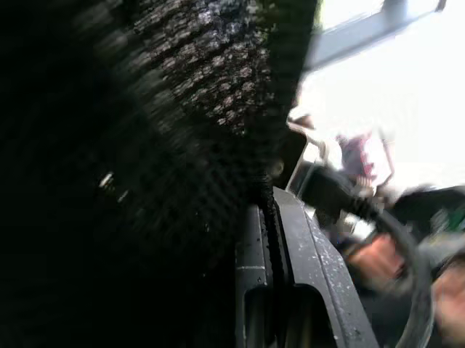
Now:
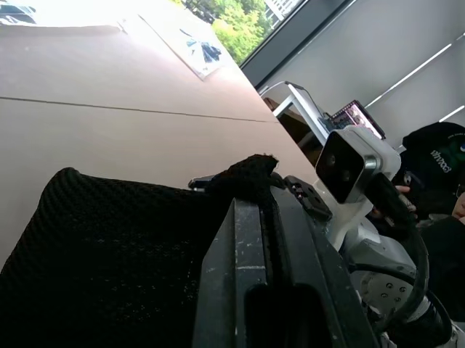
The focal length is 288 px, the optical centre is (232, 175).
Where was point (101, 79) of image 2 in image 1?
out of view
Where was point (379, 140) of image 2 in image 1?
moved
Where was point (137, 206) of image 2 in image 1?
moved
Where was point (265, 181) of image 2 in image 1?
on the gripper
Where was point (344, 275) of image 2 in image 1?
on the gripper
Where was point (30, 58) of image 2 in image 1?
out of view
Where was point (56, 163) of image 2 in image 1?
out of view
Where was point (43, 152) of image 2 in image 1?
out of view
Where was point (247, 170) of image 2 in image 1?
on the gripper
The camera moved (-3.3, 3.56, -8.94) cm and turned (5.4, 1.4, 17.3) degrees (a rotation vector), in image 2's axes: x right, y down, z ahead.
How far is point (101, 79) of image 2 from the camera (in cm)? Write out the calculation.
In image 1: out of view, so can't triangulate
Estimated depth ≈ 31.5 cm
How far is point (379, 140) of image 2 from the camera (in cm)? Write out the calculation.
In image 1: it moved, so can't triangulate
Estimated depth ≈ 18.5 cm
